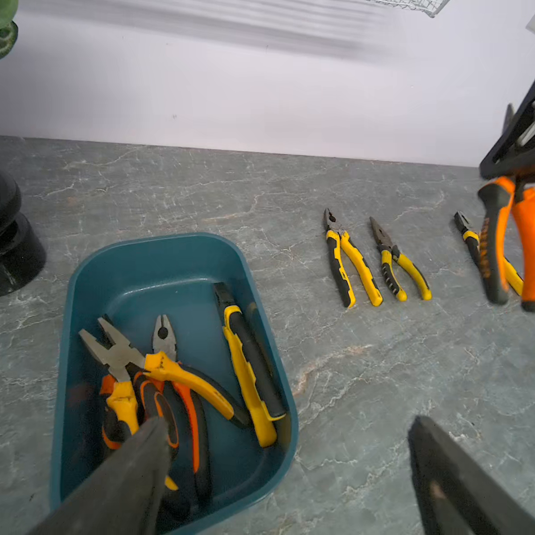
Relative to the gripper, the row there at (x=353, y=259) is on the right.
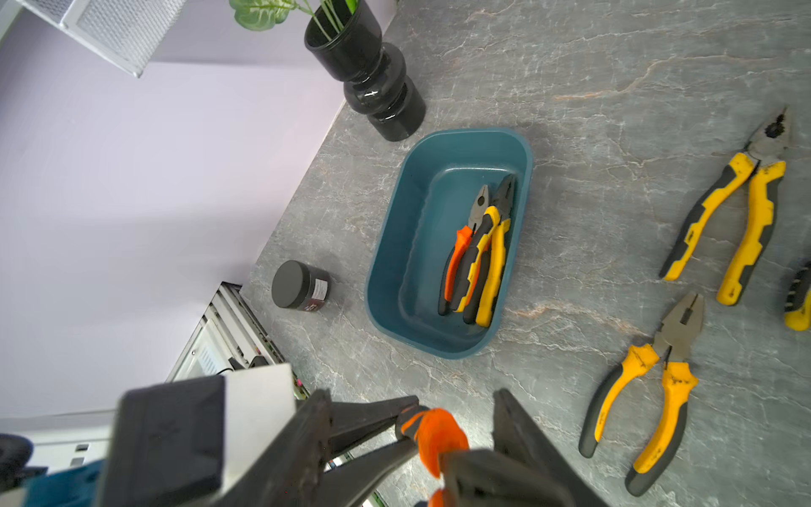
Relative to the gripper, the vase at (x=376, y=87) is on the left.
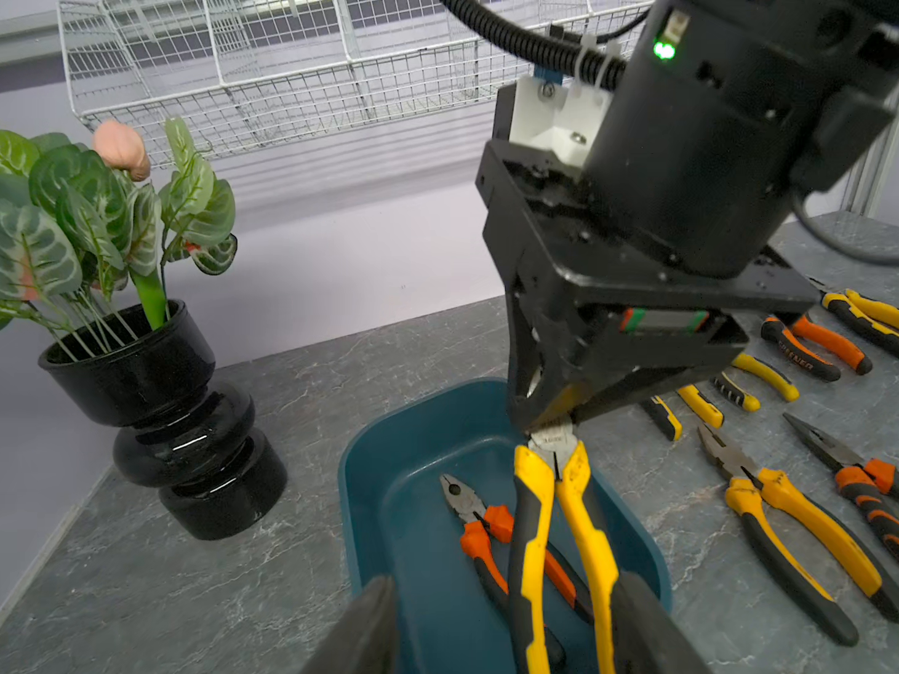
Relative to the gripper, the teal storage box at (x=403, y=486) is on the left.
